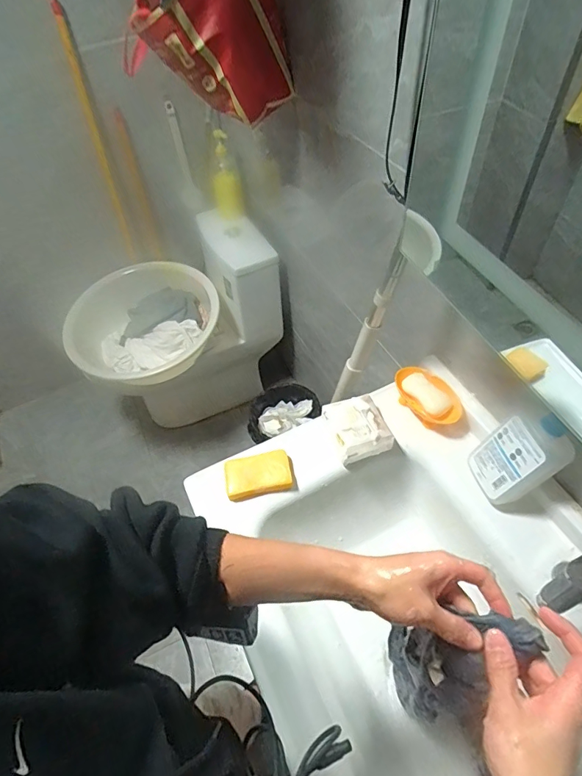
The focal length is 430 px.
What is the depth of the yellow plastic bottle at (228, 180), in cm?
143.4
